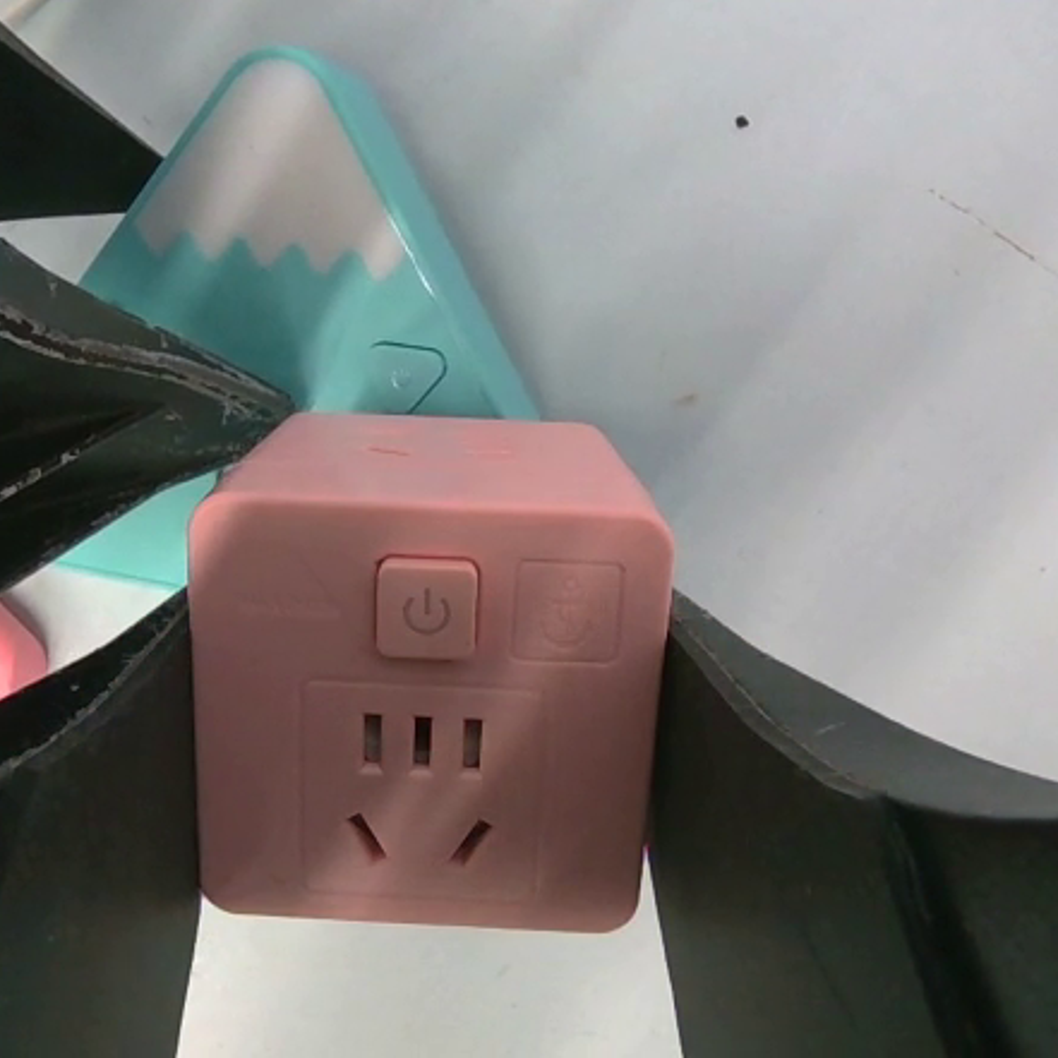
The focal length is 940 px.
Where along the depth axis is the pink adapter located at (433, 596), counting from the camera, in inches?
4.3
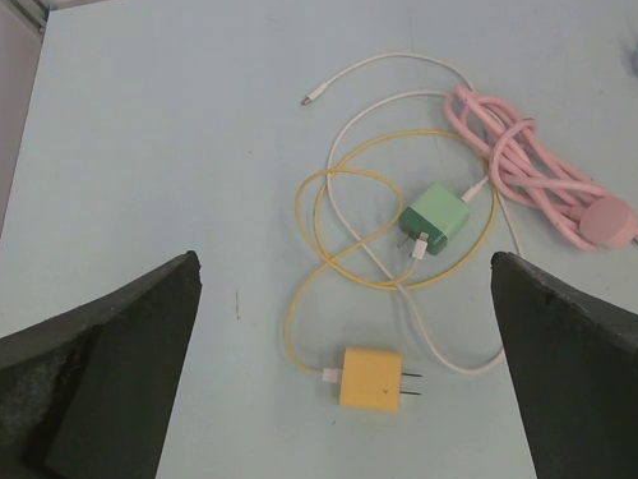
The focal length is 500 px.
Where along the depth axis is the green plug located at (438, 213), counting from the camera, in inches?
15.5
